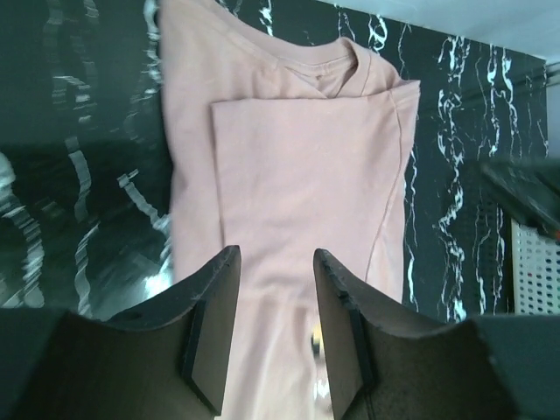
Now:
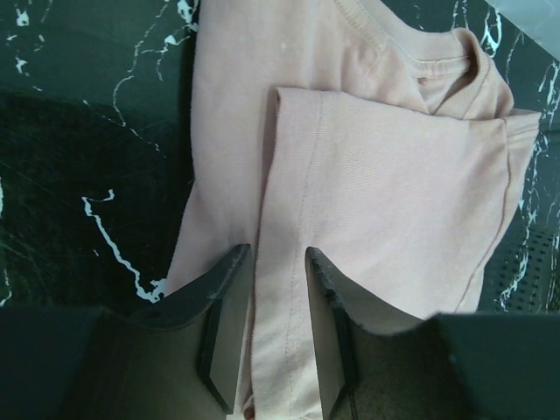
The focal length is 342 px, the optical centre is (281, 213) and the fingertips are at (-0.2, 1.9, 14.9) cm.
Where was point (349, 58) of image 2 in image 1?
[256, 76]
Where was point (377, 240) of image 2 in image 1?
[305, 189]
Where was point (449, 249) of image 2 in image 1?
[365, 186]
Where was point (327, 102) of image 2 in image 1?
[243, 106]
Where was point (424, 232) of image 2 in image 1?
[342, 177]
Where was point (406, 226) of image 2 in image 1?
[323, 174]
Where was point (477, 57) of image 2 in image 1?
[356, 54]
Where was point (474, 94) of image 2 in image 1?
[365, 78]
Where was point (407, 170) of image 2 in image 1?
[317, 137]
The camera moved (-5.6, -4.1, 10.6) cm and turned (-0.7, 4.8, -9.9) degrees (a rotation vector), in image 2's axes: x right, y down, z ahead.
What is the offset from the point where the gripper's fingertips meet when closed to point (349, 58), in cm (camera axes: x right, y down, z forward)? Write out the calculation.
In image 1: (256, 76)
Lens distortion: small
Without the rotation = (256, 76) rotated by (0.7, -4.8, 9.9) degrees = (252, 65)
Disparity in x = 252 - 349 = -97 px
Pixels from centre = 252 - 281 = -29 px
Depth = (focal length * move right - pixels from centre * move ahead) / disparity = (342 * (-5.6) - (-29) * 10.6) / (-97) = (-1915.2 - (-307.4)) / (-97) = -1607.8 / (-97) = 16.6 cm
Right of the camera = (x - centre x) * depth / focal length = (349 - 281) * 16.6 / 342 = 3.3 cm
Down from the camera = (y - centre y) * depth / focal length = (58 - 213) * 16.6 / 342 = -7.5 cm
From the fingertips = (right, down, depth) - fingertips = (3.3, -7.5, 16.6) - (-0.2, 1.9, 14.9) = (3.5, -9.4, 1.7) cm
Between the fingers? no
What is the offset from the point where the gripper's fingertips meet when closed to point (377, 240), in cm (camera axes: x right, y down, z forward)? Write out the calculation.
In image 1: (305, 189)
Lens distortion: small
Without the rotation = (305, 189) rotated by (0.7, -4.8, 9.9) degrees = (281, 187)
Disparity in x = 281 - 377 = -96 px
Pixels from centre = 281 - 281 = 0 px
Depth = (focal length * move right - pixels from centre * move ahead) / disparity = (342 * (-5.6) - 0 * 10.6) / (-96) = (-1915.2 - 0) / (-96) = -1915.2 / (-96) = 19.9 cm
Right of the camera = (x - centre x) * depth / focal length = (377 - 281) * 19.9 / 342 = 5.6 cm
Down from the camera = (y - centre y) * depth / focal length = (240 - 213) * 19.9 / 342 = 1.6 cm
From the fingertips = (right, down, depth) - fingertips = (5.6, 1.6, 19.9) - (-0.2, 1.9, 14.9) = (5.8, -0.3, 5.0) cm
Between the fingers? no
